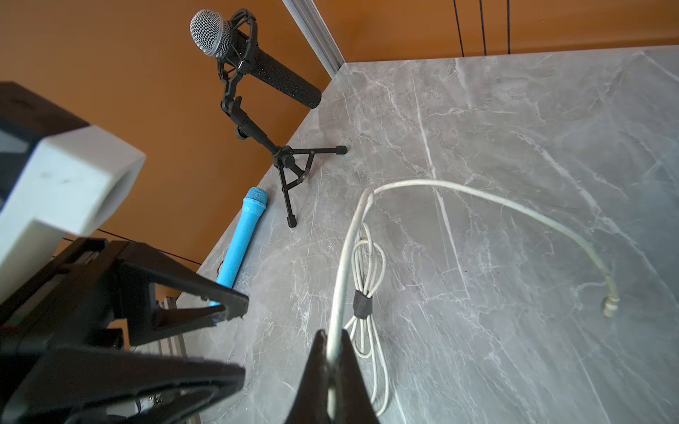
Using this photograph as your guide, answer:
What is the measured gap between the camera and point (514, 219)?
0.859 feet

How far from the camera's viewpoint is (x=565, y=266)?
0.731 ft

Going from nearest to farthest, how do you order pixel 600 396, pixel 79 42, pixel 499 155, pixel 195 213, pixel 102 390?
pixel 102 390 < pixel 600 396 < pixel 499 155 < pixel 79 42 < pixel 195 213

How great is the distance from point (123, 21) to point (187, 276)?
494 mm

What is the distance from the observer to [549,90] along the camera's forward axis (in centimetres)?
30.3

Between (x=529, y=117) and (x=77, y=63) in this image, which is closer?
(x=529, y=117)

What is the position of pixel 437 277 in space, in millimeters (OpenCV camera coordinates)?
(123, 77, 279)

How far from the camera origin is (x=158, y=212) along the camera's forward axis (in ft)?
1.743

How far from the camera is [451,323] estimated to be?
9.92 inches

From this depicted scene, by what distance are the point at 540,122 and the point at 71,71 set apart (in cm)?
69.6

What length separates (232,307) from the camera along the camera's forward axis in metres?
0.167

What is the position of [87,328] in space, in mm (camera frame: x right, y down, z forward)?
(-115, 53, 112)

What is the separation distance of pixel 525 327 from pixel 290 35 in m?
0.671

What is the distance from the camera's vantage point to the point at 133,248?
0.482 feet

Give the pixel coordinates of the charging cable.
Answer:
(347, 257)

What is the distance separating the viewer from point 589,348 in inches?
7.61

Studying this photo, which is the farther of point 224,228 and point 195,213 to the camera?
point 224,228

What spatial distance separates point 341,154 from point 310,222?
13.8cm
